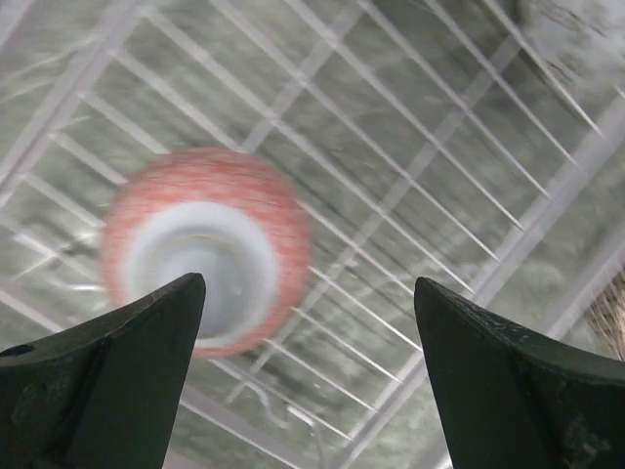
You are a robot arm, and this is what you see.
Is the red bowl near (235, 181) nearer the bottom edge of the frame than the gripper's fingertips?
No.
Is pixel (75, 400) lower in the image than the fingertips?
Yes.
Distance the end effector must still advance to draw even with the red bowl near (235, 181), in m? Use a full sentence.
The red bowl near (235, 181) lies ahead of the gripper tips, along the gripper axis, by 0.050 meters.
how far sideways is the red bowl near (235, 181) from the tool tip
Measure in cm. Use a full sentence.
Taken left-right from the claw, the red bowl near (235, 181) is located 3.7 centimeters left.
